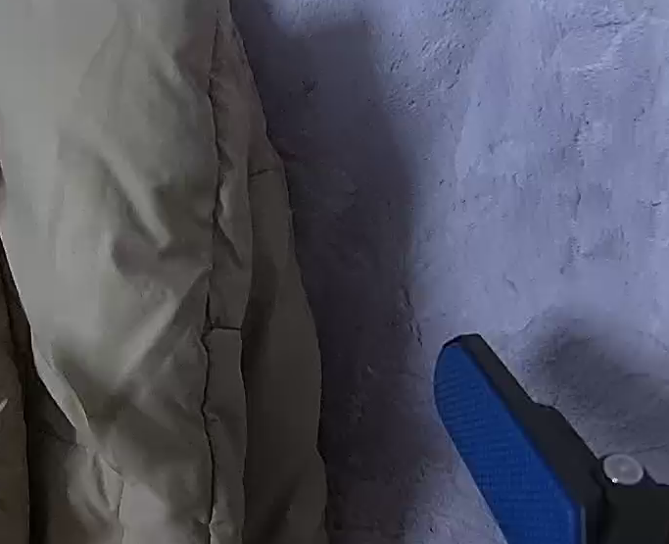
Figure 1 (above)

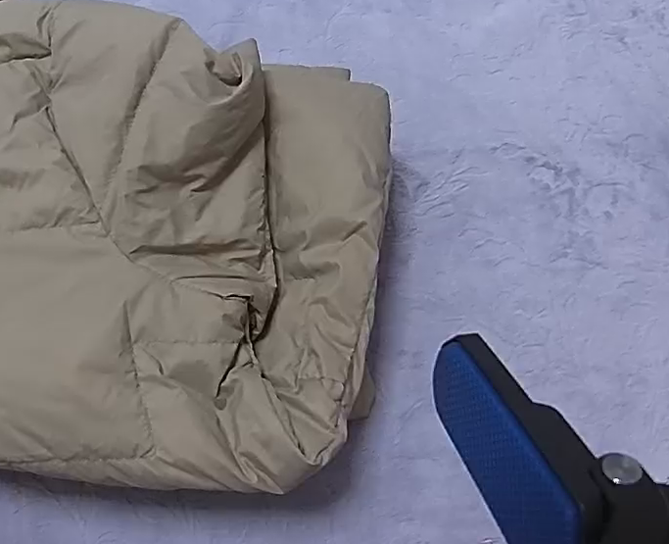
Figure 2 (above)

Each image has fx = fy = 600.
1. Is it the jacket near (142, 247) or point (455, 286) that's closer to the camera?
the jacket near (142, 247)
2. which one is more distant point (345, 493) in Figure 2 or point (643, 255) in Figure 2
point (643, 255) in Figure 2
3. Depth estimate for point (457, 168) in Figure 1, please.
about 15.7 cm
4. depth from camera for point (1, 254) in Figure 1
about 13.7 cm
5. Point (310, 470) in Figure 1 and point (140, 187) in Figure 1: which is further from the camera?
point (310, 470) in Figure 1
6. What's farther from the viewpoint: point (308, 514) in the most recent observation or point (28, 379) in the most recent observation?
point (308, 514) in the most recent observation
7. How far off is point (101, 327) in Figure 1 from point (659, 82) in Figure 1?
about 14.3 cm
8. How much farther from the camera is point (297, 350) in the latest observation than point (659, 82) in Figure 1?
17.0 cm
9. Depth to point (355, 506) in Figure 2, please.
about 33.4 cm
